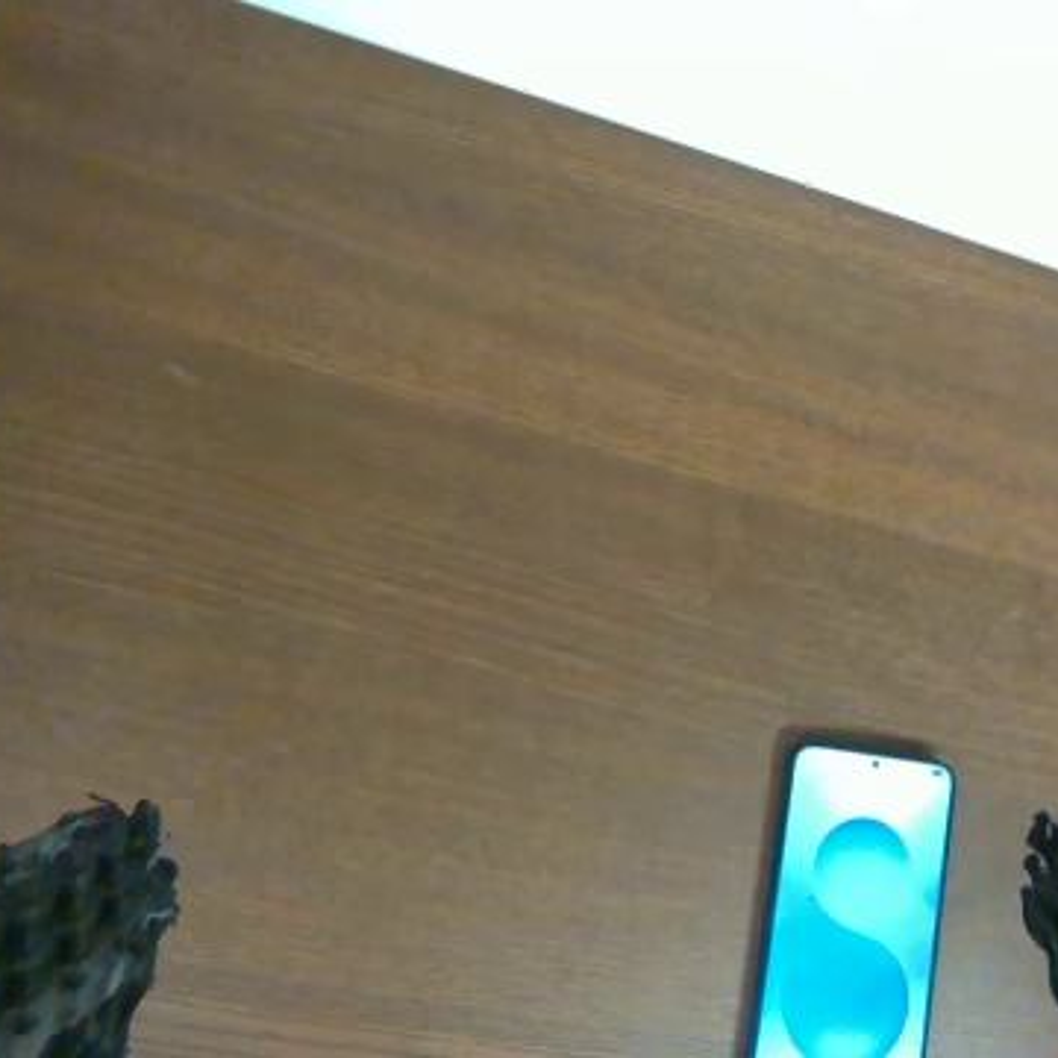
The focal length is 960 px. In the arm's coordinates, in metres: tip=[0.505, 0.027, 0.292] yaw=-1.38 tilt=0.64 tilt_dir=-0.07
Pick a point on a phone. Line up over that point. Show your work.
Phone: at (862, 847)
Spot straight below the gripper: (471, 727)
Error right in the image ≈ 0.168 m
Error up in the image ≈ -0.050 m
Image right, in the arm's axes = (cos(yaw), sin(yaw)) = (cos(-1.38), sin(-1.38)) = (0.190, -0.982)
Image up, in the arm's axes = (-sin(yaw), cos(yaw)) = (0.982, 0.190)
Move = error right · image right + error up · image up = 0.168 · (0.190, -0.982) + (-0.050) · (0.982, 0.190) = (-0.017, -0.174) m
Goal = tip + move = (0.505, 0.027) + (-0.017, -0.174) = (0.488, -0.147) m
Distance to move = √((-0.017)² + (-0.174)²) = 0.175 m
Lined up before the move (within 0.02 m)? 0.175 ≥ 0.02, so no
